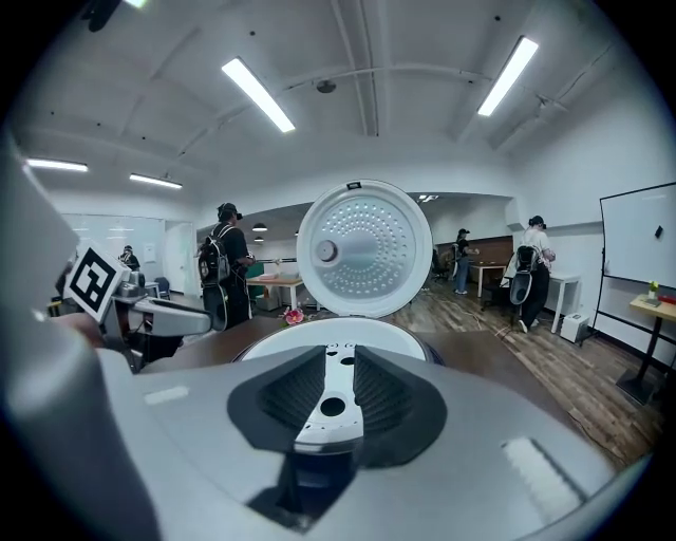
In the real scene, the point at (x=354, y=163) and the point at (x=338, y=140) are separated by 0.62 m, point to point.
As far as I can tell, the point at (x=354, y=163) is 2.68 m from the camera.
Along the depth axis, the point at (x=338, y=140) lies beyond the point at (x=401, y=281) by 2.35 m.
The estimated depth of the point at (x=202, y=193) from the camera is 3.65 m.
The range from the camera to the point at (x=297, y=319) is 0.55 m.
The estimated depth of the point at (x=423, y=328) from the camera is 2.06 m.
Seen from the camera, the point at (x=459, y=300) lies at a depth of 2.94 m.
